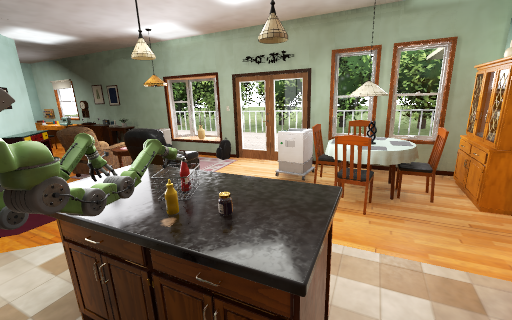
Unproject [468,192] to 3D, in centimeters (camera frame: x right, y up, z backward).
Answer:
(297.2, -45.5, -345.8)

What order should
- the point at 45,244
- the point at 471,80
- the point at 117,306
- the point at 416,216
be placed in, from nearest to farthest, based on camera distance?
the point at 117,306, the point at 45,244, the point at 416,216, the point at 471,80

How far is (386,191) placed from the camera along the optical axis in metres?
3.899

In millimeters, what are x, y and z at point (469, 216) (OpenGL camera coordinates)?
(2629, -696, -3044)

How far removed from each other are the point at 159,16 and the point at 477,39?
5414 mm

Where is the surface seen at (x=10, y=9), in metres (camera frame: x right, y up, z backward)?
(-3.998, 2.451, -4.026)

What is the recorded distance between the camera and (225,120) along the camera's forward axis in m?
6.299

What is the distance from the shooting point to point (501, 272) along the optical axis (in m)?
2.099

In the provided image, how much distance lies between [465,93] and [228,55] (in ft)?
15.402

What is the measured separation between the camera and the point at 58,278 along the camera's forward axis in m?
2.204

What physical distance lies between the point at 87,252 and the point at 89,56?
8.694 metres

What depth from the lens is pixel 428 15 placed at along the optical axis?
411.7 centimetres

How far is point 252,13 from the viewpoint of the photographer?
4610 mm

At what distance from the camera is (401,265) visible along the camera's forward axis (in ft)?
7.293

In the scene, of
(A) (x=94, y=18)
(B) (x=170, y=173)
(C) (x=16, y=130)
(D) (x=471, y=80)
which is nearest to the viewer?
(B) (x=170, y=173)

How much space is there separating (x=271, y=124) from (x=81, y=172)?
4142mm

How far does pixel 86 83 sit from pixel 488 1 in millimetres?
10290

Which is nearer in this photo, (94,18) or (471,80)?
(471,80)

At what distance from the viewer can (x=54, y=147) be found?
880.3 centimetres

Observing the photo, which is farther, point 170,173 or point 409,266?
point 409,266

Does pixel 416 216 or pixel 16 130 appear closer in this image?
pixel 416 216

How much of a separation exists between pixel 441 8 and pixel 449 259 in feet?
13.141

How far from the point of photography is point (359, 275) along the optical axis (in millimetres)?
2118
